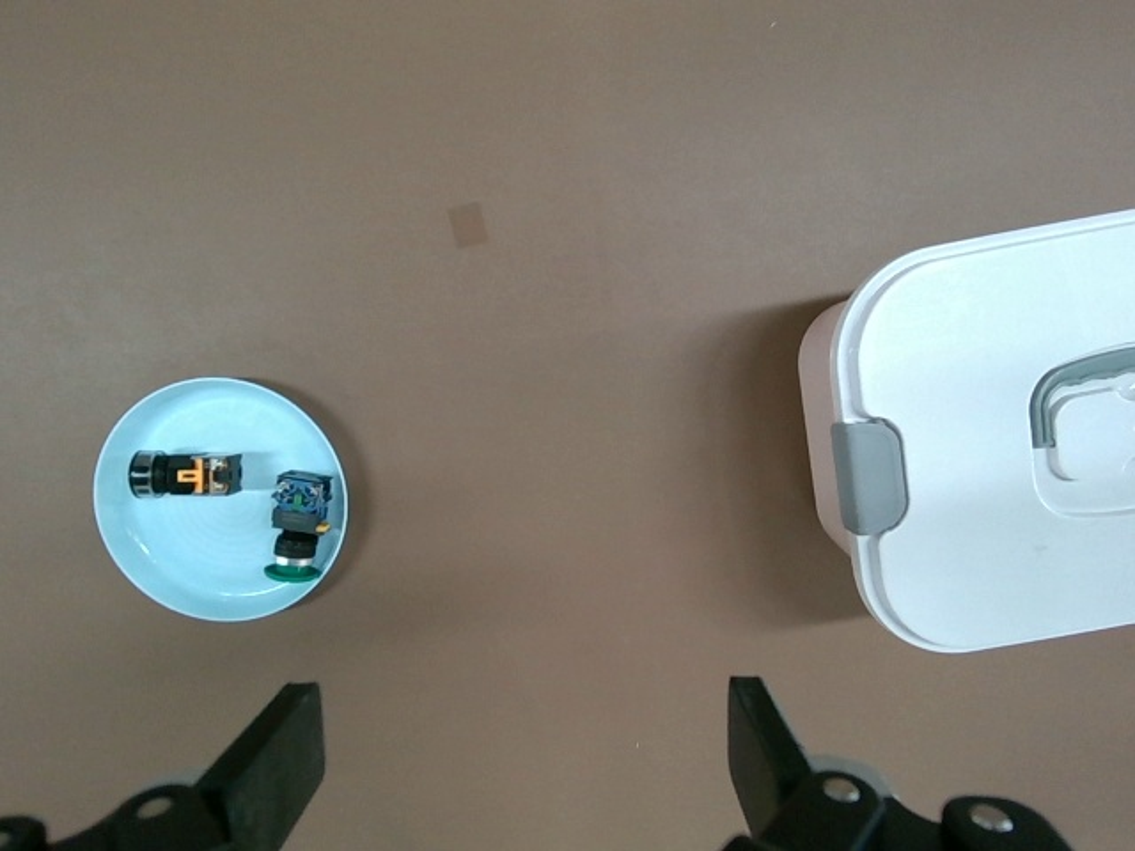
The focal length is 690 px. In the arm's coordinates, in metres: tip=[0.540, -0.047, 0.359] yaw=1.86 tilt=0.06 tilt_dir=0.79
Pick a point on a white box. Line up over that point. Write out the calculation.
White box: at (994, 461)
Where the gripper would land: (546, 447)
Offset right in the picture ≈ 0.254 m
Offset up in the picture ≈ 0.010 m (measured parallel to the ground, though from here the point appears below the landing spot)
Picture right, in the arm's axes = (cos(yaw), sin(yaw)) = (cos(1.86), sin(1.86)) = (-0.285, 0.958)
Picture up, in the arm's axes = (-sin(yaw), cos(yaw)) = (-0.958, -0.285)
Move = offset right · picture right + offset up · picture up = 0.254 · (-0.285, 0.958) + 0.010 · (-0.958, -0.285) = (-0.082, 0.240) m
Goal = tip + move = (0.540, -0.047) + (-0.082, 0.240) = (0.458, 0.193) m
Distance to move = √((-0.082)² + 0.240²) = 0.254 m
Lined up already (within 0.02 m)? 0.254 ≥ 0.02, so no
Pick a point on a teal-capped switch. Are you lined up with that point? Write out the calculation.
Teal-capped switch: at (298, 516)
Where the gripper would land: (546, 447)
Offset right in the picture ≈ -0.180 m
Offset up in the picture ≈ -0.041 m
Picture right, in the arm's axes = (cos(yaw), sin(yaw)) = (cos(1.86), sin(1.86)) = (-0.285, 0.958)
Picture up, in the arm's axes = (-sin(yaw), cos(yaw)) = (-0.958, -0.285)
Move = offset right · picture right + offset up · picture up = -0.180 · (-0.285, 0.958) + (-0.041) · (-0.958, -0.285) = (0.091, -0.161) m
Goal = tip + move = (0.540, -0.047) + (0.091, -0.161) = (0.631, -0.208) m
Distance to move = √(0.091² + (-0.161)²) = 0.185 m
Lined up (within 0.02 m)? 0.185 ≥ 0.02, so no
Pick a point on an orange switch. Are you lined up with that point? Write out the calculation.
Orange switch: at (187, 476)
Where the gripper would land: (546, 447)
Offset right in the picture ≈ -0.253 m
Offset up in the picture ≈ -0.007 m
Picture right, in the arm's axes = (cos(yaw), sin(yaw)) = (cos(1.86), sin(1.86)) = (-0.285, 0.958)
Picture up, in the arm's axes = (-sin(yaw), cos(yaw)) = (-0.958, -0.285)
Move = offset right · picture right + offset up · picture up = -0.253 · (-0.285, 0.958) + (-0.007) · (-0.958, -0.285) = (0.079, -0.240) m
Goal = tip + move = (0.540, -0.047) + (0.079, -0.240) = (0.619, -0.287) m
Distance to move = √(0.079² + (-0.240)²) = 0.253 m
Lined up (within 0.02 m)? 0.253 ≥ 0.02, so no
